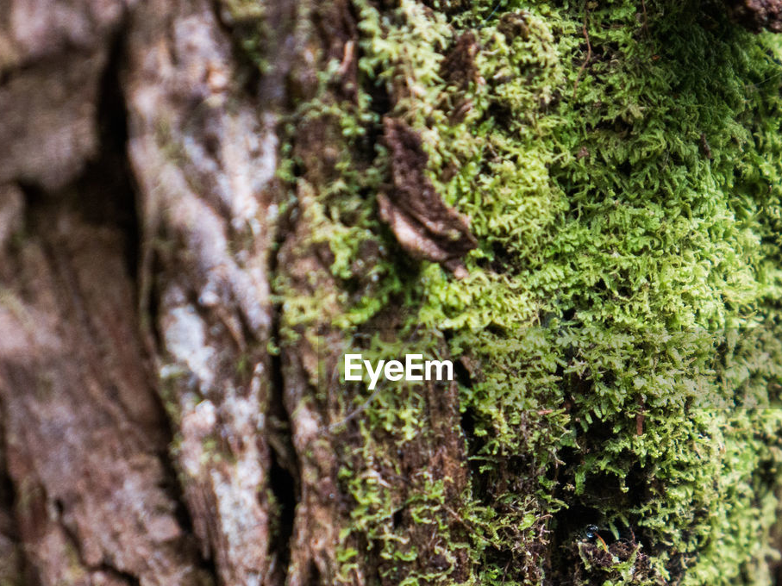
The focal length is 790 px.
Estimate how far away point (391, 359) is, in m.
0.178
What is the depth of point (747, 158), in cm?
21.8
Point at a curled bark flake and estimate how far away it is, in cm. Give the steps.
Pixel: (421, 204)
Edges: (384, 118), (457, 276)
Size in pixels = √((457 - 384)² + (276 - 118)²) = 174 px
Real size ≈ 3.8 cm
Depth = focal length · real size / size in pixels = 790 · 3.8 / 174 = 17.3 cm
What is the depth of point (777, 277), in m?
0.234
